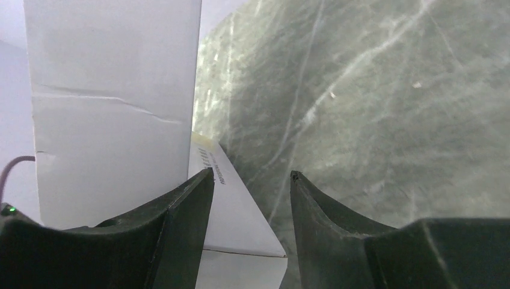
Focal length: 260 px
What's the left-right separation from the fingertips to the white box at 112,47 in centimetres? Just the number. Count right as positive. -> -6.3
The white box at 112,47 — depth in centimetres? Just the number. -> 12.0
